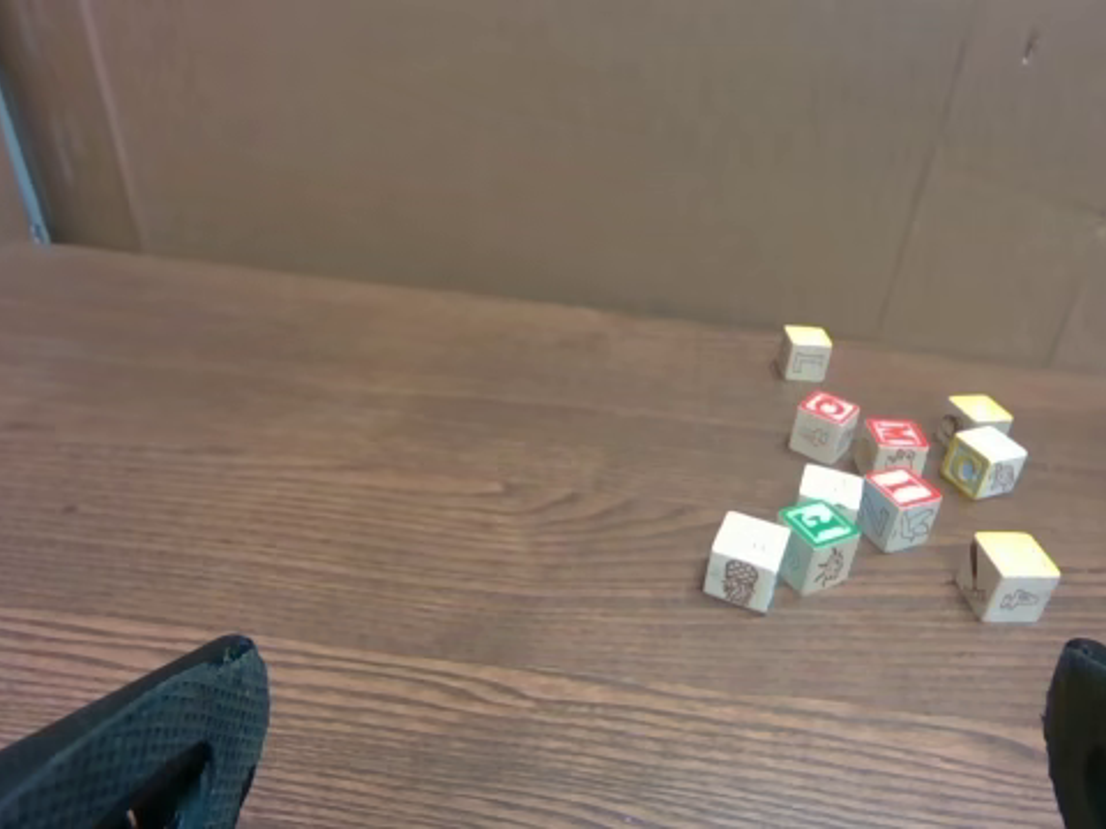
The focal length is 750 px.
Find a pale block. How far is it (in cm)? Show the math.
Pixel: (1005, 572)
Opposite edges: (957, 577), (1058, 577)
Size in the image = 1058 − 957 = 101 px
True size ≈ 4.4 cm
Depth = focal length × true size / size in the image = 750 × 4.4 / 101 = 32.7 cm
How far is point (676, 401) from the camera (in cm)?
50.0
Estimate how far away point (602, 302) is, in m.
0.64
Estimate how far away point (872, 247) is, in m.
0.59
